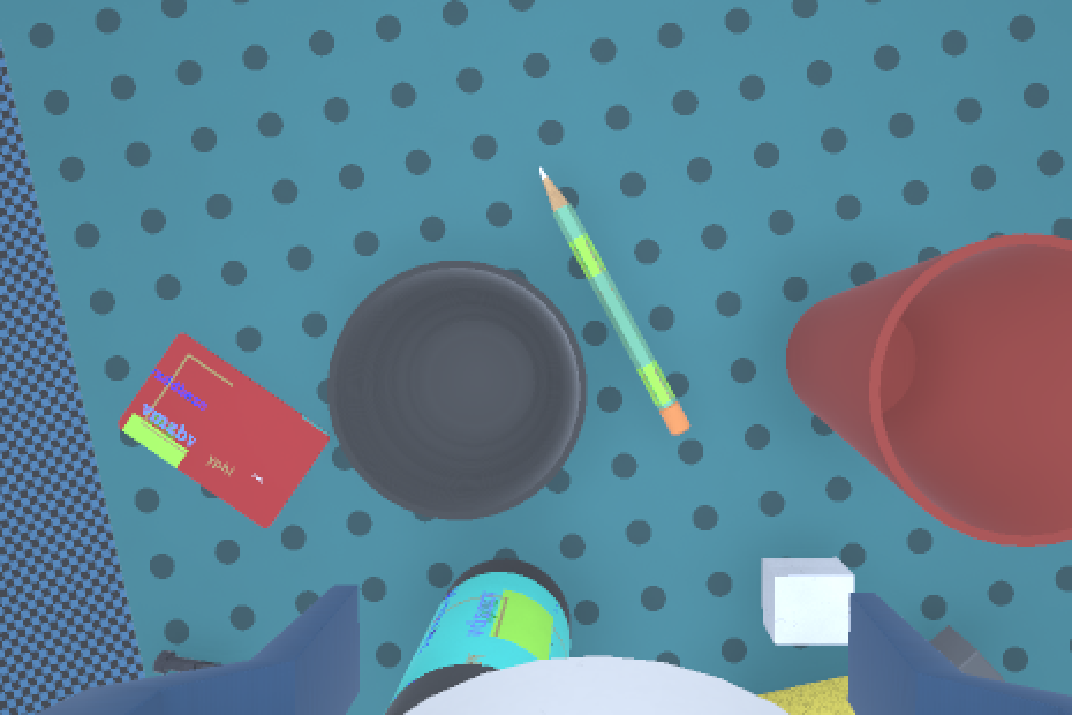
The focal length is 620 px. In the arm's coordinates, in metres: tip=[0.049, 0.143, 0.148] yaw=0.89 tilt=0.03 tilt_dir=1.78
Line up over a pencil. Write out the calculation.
Pencil: at (616, 310)
Going straight down, the gripper lands at: (593, 428)
Gap right in the picture ≈ 0.010 m
Gap up in the picture ≈ 0.056 m
Picture right, in the arm's axes = (cos(yaw), sin(yaw)) = (cos(0.89), sin(0.89)) = (0.629, 0.777)
Picture up, in the arm's axes = (-sin(yaw), cos(yaw)) = (-0.777, 0.629)
Move = gap right · picture right + gap up · picture up = 0.010 · (0.629, 0.777) + 0.056 · (-0.777, 0.629) = (-0.037, 0.043) m
New position = tip + move = (0.049, 0.143) + (-0.037, 0.043) = (0.012, 0.186) m
Distance to move = √((-0.037)² + 0.043²) = 0.057 m
Lined up before the move (within 0.02 m)? 0.057 ≥ 0.02, so no
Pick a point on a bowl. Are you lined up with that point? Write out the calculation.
Bowl: at (457, 390)
Going straight down, the gripper lands at: (593, 428)
Gap right in the picture ≈ -0.062 m
Gap up in the picture ≈ 0.018 m
Picture right, in the arm's axes = (cos(yaw), sin(yaw)) = (cos(0.89), sin(0.89)) = (0.629, 0.777)
Picture up, in the arm's axes = (-sin(yaw), cos(yaw)) = (-0.777, 0.629)
Move = gap right · picture right + gap up · picture up = -0.062 · (0.629, 0.777) + 0.018 · (-0.777, 0.629) = (-0.053, -0.037) m
New position = tip + move = (0.049, 0.143) + (-0.053, -0.037) = (-0.004, 0.106) m
Distance to move = √((-0.053)² + (-0.037)²) = 0.065 m
Lined up (within 0.02 m)? 0.065 ≥ 0.02, so no
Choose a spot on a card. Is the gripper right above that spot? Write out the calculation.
Card: at (224, 430)
Going straight down, the gripper lands at: (593, 428)
Gap right in the picture ≈ -0.172 m
Gap up in the picture ≈ -0.002 m
Picture right, in the arm's axes = (cos(yaw), sin(yaw)) = (cos(0.89), sin(0.89)) = (0.629, 0.777)
Picture up, in the arm's axes = (-sin(yaw), cos(yaw)) = (-0.777, 0.629)
Move = gap right · picture right + gap up · picture up = -0.172 · (0.629, 0.777) + (-0.002) · (-0.777, 0.629) = (-0.107, -0.135) m
New position = tip + move = (0.049, 0.143) + (-0.107, -0.135) = (-0.058, 0.008) m
Distance to move = √((-0.107)² + (-0.135)²) = 0.172 m
Lined up (within 0.02 m)? 0.172 ≥ 0.02, so no
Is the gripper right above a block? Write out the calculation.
Block: at (808, 600)
Going straight down, the gripper lands at: (593, 428)
Gap right in the picture ≈ 0.094 m
Gap up in the picture ≈ -0.070 m
Picture right, in the arm's axes = (cos(yaw), sin(yaw)) = (cos(0.89), sin(0.89)) = (0.629, 0.777)
Picture up, in the arm's axes = (-sin(yaw), cos(yaw)) = (-0.777, 0.629)
Move = gap right · picture right + gap up · picture up = 0.094 · (0.629, 0.777) + (-0.070) · (-0.777, 0.629) = (0.114, 0.029) m
New position = tip + move = (0.049, 0.143) + (0.114, 0.029) = (0.163, 0.172) m
Distance to move = √(0.114² + 0.029²) = 0.118 m
Lined up (within 0.02 m)? 0.118 ≥ 0.02, so no
